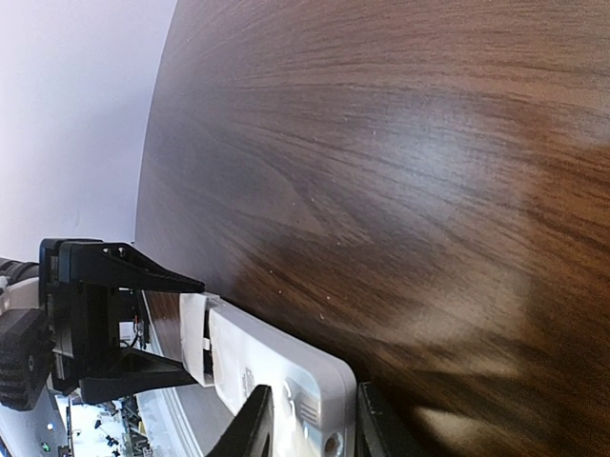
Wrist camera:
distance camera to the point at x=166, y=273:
19.2 centimeters
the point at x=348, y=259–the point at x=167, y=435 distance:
49.4 centimeters
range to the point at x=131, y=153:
61.9 centimeters
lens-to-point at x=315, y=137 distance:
12.4 centimeters
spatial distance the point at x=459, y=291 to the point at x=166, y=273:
17.5 centimeters
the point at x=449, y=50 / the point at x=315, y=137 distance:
6.3 centimeters
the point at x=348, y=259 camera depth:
10.7 centimeters
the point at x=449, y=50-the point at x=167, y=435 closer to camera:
the point at x=449, y=50
